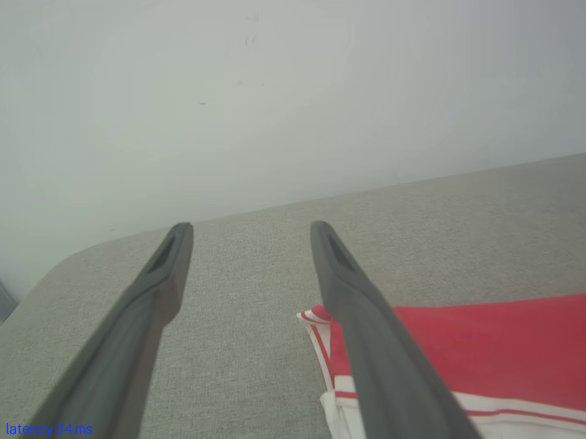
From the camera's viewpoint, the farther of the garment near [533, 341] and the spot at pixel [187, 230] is the garment near [533, 341].
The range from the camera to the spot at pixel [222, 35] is 49.3 cm.
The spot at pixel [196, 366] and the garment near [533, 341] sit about 26.4 cm from each other.
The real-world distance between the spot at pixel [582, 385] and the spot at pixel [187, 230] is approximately 27.2 cm.
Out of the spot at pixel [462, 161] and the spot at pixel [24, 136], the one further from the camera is the spot at pixel [462, 161].
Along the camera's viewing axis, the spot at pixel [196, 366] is 24.8 cm out.
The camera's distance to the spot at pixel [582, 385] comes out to 20.5 cm.
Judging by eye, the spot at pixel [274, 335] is 26.8 cm from the camera.
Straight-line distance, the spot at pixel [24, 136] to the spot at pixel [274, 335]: 62.1 cm.
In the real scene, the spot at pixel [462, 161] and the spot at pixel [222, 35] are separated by 56.3 cm, point to point.
